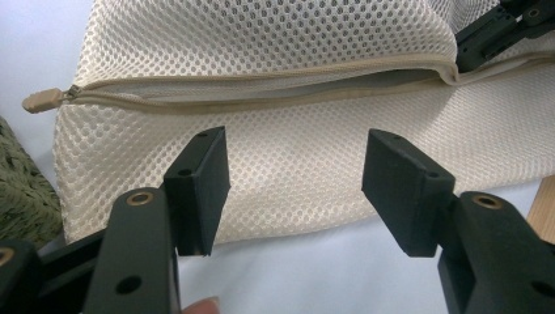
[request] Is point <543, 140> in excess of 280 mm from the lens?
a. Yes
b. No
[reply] b. No
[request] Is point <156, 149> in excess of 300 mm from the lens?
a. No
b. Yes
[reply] a. No
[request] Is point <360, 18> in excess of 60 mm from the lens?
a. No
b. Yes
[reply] b. Yes
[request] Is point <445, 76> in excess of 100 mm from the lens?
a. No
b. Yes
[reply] b. Yes
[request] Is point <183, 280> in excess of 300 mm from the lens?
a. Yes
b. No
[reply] b. No
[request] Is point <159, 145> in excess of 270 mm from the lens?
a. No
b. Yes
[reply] a. No
